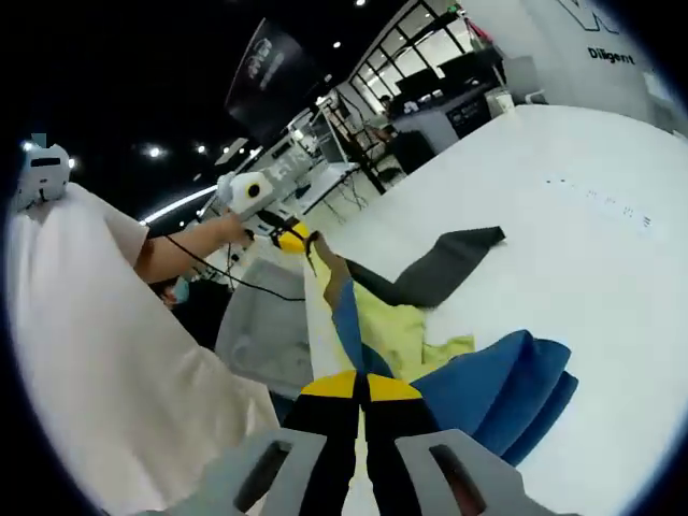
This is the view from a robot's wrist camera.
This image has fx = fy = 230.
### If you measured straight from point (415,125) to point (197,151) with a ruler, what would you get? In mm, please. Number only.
3993

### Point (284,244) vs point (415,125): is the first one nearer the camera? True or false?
true

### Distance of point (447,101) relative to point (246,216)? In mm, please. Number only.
2260

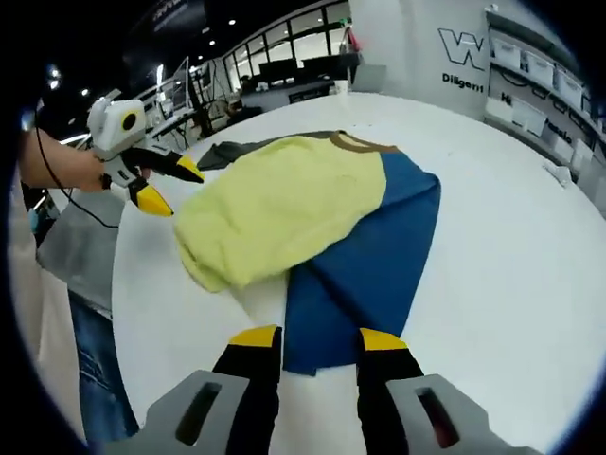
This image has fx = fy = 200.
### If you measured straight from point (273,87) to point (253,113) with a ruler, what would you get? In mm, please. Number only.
491

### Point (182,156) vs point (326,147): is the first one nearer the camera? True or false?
true

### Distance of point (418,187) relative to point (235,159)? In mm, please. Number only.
335

